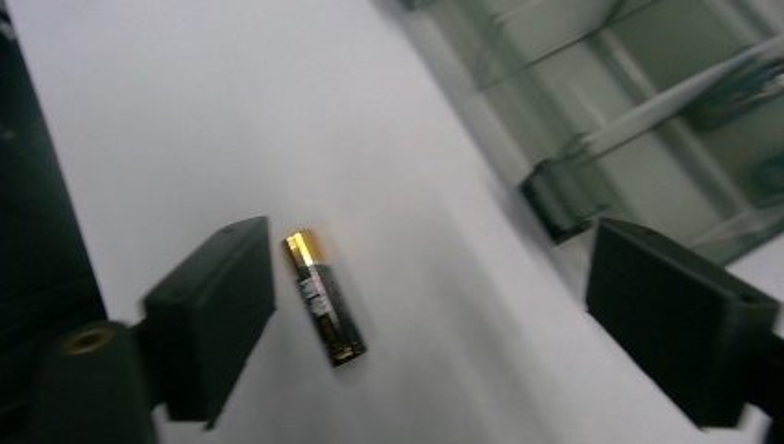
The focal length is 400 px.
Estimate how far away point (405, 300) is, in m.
0.152
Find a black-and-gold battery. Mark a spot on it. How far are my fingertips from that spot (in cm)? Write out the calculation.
Where the fingertips would meet: at (423, 245), depth ≈ 11.2 cm
Black-and-gold battery: at (330, 315), depth ≈ 14.1 cm
Forward = object depth − fingertip depth = 14.1 − 11.2 = 2.9 cm
Right of the fingertips ≈ -3.0 cm
Down from the fingertips ≈ 2.6 cm
Total distance = √(forward² + right² + down²) = √(2.9² + (-3.0)² + 2.6²) = 4.9 cm
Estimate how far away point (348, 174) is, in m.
0.164
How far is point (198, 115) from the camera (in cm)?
17.3
